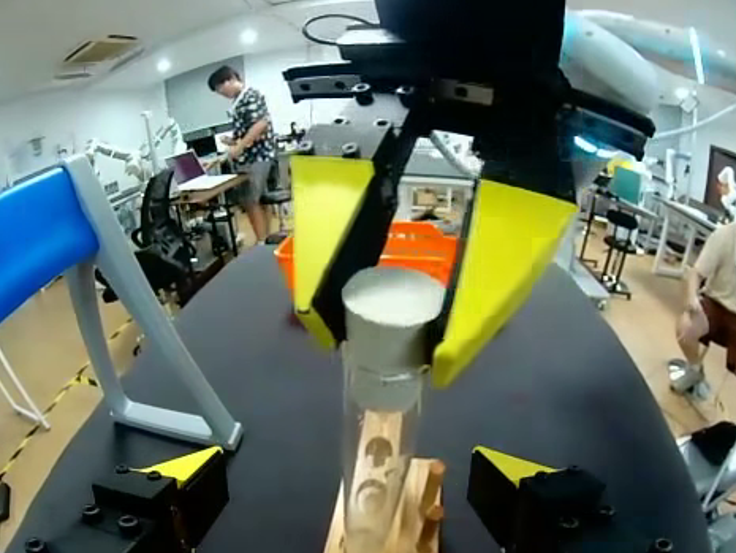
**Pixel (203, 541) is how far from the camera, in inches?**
6.8 in

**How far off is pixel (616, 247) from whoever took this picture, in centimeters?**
207.1 cm

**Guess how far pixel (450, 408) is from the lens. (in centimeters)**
30.9 cm

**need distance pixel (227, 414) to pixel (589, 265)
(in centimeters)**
321.9 cm

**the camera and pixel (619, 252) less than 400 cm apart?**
Yes

